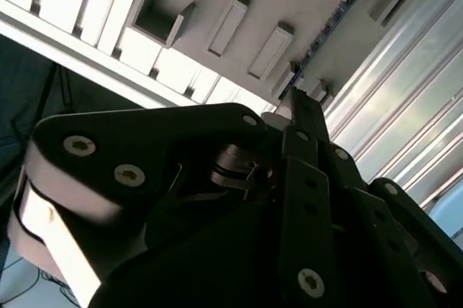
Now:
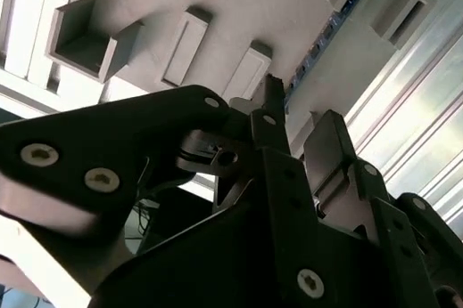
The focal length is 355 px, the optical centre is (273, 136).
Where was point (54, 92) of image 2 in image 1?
[117, 58]
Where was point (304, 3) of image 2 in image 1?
out of view
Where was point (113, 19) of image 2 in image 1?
[174, 1]
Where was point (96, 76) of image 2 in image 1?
[164, 43]
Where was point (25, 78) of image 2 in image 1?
[95, 46]
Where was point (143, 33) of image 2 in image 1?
[195, 13]
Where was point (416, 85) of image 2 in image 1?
[400, 61]
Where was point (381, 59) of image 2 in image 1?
[374, 39]
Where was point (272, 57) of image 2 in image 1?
[293, 34]
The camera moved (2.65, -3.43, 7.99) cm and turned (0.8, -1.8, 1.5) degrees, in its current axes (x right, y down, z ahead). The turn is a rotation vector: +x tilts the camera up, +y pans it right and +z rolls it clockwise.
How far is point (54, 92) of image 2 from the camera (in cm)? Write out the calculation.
In image 1: (117, 58)
Lens distortion: small
With the camera's turn undone = (117, 58) rotated by (-0.8, 1.8, -1.5) degrees = (129, 68)
Disparity in x = 129 - 54 = 75 px
Pixels from centre = 129 - 273 = -144 px
Depth = (focal length * move right - pixels from centre * move ahead) / disparity = (355 * 2.65 - (-144) * 7.99) / 75 = (940.75 - (-1150.56)) / 75 = 2091.31 / 75 = 27.9 cm
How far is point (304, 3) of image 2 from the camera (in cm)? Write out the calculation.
In image 1: out of view, so can't triangulate
Estimated depth ≈ 23.0 cm
